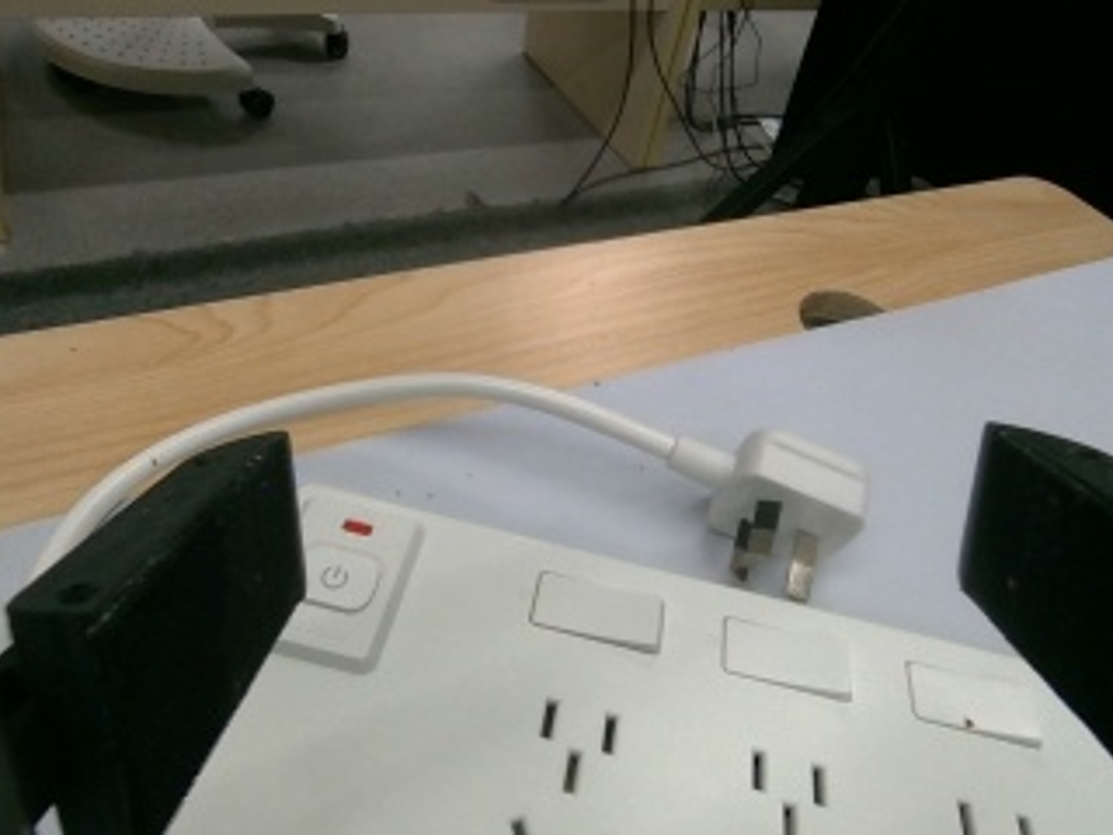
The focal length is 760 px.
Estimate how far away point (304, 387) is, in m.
0.266
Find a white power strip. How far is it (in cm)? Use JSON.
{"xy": [519, 687], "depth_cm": 15.8}
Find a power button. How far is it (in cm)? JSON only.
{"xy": [339, 568], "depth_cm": 16.6}
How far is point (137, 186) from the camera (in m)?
1.350
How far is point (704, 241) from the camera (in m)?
0.367
